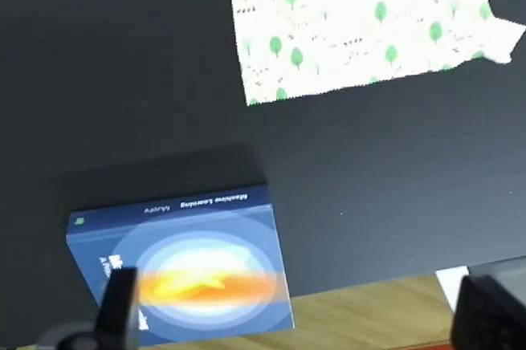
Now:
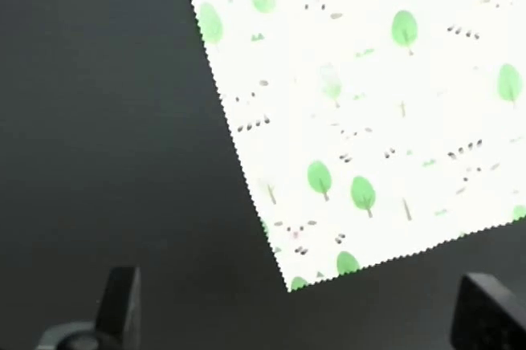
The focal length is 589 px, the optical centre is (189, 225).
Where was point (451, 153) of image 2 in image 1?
[345, 43]
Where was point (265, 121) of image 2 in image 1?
[253, 9]
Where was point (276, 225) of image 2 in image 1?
[247, 67]
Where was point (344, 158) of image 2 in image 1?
[290, 36]
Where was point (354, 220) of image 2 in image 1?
[289, 70]
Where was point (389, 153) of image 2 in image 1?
[313, 37]
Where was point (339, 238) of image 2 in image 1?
[279, 79]
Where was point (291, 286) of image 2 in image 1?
[248, 103]
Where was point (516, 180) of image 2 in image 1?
[374, 62]
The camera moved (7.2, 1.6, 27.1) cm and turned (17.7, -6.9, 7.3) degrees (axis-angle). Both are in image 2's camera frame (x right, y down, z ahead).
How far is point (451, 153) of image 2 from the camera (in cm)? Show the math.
In image 1: (345, 43)
Lens distortion: small
Corrected for the turn = (345, 43) rotated by (-17.7, 6.9, -7.3) degrees = (401, 205)
Parallax in y = 205 - 153 = 52 px
Pixels from centre = 205 - 225 = -20 px
Depth = (focal length * move down - pixels from centre * move ahead) / parallax = (589 * 1.6 - (-20) * 27.1) / 52 = (942.4 - (-542)) / 52 = 1484.4 / 52 = 28.5 cm
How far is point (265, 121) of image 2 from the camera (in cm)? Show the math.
In image 1: (253, 9)
Lens distortion: small
Corrected for the turn = (253, 9) rotated by (-17.7, 6.9, -7.3) degrees = (304, 187)
Parallax in y = 187 - 121 = 66 px
Pixels from centre = 187 - 225 = -38 px
Depth = (focal length * move down - pixels from centre * move ahead) / parallax = (589 * 1.6 - (-38) * 27.1) / 66 = (942.4 - (-1029.8)) / 66 = 1972.2 / 66 = 29.9 cm
